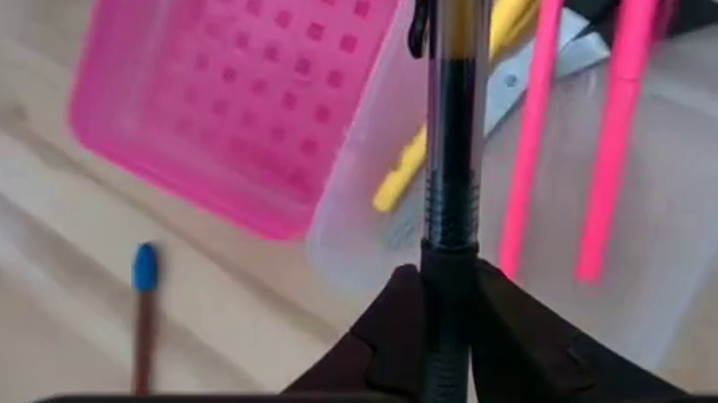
For this image, determine the depth of the spot at 216,31. A rough figure will do. Reply in plain English. -> The spot at 216,31 lies at roughly 10 inches from the camera.
Okay, the dark-barrelled pen at 449,114 versus the spot at 4,96: which one's closer to the camera? Reply in plain English. -> Comparing the dark-barrelled pen at 449,114 and the spot at 4,96, the smaller distance from the camera belongs to the dark-barrelled pen at 449,114.
What's the depth of the spot at 453,173 in this frame? A rough figure will do. Reply in plain English. -> Seen from the camera, the spot at 453,173 lies at a depth of 3 inches.
Find the distance between the spot at 394,83 and the dark-barrelled pen at 449,114. A rough figure will do. Reply in plain English. -> The distance from the spot at 394,83 to the dark-barrelled pen at 449,114 is 5 inches.
What's the distance from my viewpoint to the spot at 394,83? A rough figure will do. Reply in plain English. -> The depth of the spot at 394,83 is 8 inches.
Which is more close to camera, the spot at 258,248 or the spot at 68,173? Reply in plain English. -> In the depth comparison of the spot at 258,248 and the spot at 68,173, the closer one is the spot at 258,248.
